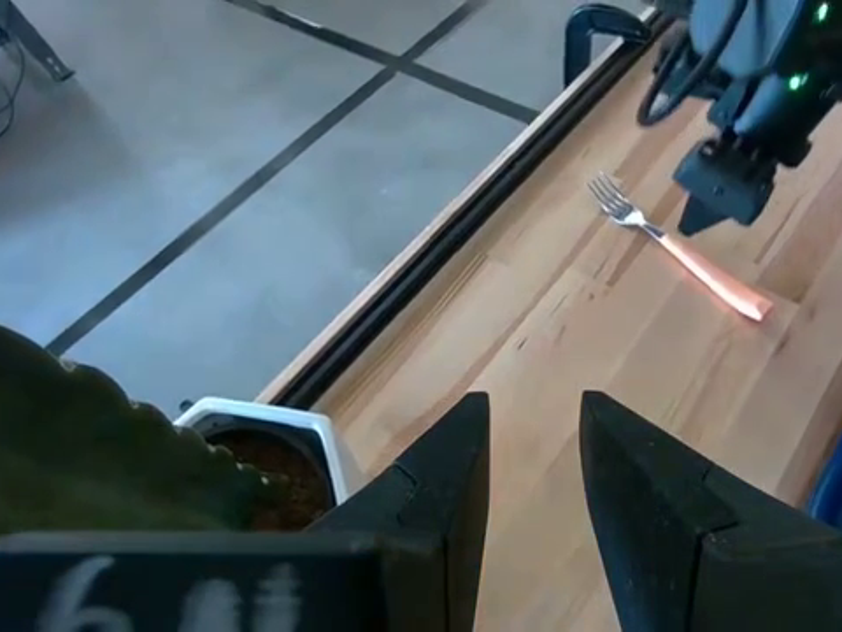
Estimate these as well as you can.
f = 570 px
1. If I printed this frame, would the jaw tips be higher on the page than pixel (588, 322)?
No.
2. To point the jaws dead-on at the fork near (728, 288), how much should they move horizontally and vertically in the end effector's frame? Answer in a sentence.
The in-plane displacement from the gripper axis to the fork near (728, 288) amounts to 18.8 centimetres to the right and 8.1 centimetres down.
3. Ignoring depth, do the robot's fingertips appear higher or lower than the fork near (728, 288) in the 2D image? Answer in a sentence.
The robot's fingertips are lower in the 2D image.
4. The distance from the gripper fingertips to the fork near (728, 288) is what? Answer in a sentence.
From the end effector fingertips to the fork near (728, 288) it is 41.2 centimetres.
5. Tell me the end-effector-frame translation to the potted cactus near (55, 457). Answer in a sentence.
The gripper-frame move from the fingertips to the potted cactus near (55, 457) is 13.8 centimetres to the left, 3.9 centimetres down and 4.4 centimetres forward.
